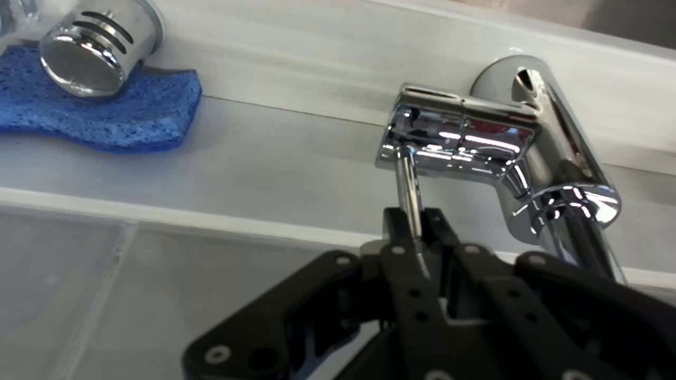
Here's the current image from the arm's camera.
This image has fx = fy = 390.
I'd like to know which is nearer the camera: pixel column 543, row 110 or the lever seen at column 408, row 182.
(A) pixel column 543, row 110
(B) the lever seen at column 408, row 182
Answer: (B) the lever seen at column 408, row 182
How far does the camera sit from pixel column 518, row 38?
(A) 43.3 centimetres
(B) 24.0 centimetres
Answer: (B) 24.0 centimetres
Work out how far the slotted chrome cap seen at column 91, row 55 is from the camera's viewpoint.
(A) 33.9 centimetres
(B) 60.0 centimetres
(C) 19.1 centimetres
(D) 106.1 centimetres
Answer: (C) 19.1 centimetres
